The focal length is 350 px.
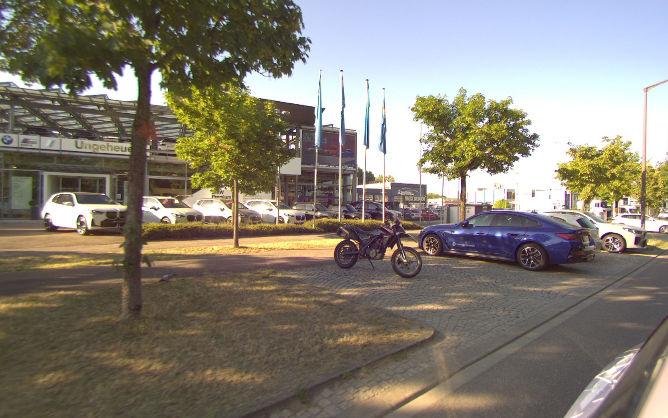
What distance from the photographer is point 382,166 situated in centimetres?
2105

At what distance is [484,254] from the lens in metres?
9.62

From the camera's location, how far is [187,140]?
14865mm

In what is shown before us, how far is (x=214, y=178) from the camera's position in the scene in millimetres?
15186

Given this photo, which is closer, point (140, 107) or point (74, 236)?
point (140, 107)

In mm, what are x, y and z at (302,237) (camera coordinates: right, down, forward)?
(-1141, 1321, 14572)

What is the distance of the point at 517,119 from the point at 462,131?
146 inches

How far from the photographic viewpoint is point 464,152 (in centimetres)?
1837

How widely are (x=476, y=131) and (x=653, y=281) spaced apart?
41.3 ft

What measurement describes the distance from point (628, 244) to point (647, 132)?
9764mm

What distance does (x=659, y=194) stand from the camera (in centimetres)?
3077

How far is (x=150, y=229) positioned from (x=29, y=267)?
516 cm

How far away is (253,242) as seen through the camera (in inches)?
496

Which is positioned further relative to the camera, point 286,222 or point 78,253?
point 286,222

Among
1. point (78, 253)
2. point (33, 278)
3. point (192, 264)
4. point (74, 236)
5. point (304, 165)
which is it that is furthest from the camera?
point (304, 165)

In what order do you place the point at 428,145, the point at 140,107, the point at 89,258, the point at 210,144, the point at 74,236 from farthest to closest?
the point at 428,145
the point at 74,236
the point at 210,144
the point at 89,258
the point at 140,107

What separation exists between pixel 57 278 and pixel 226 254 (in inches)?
148

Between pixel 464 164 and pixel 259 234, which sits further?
pixel 464 164

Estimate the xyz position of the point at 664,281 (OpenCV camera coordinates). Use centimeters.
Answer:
(738, 161, 760)

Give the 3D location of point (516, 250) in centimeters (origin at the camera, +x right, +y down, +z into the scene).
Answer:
(486, 114, 897)

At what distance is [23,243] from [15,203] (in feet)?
51.4

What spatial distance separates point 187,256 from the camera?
9.01 m

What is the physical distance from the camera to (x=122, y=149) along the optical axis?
79.0ft
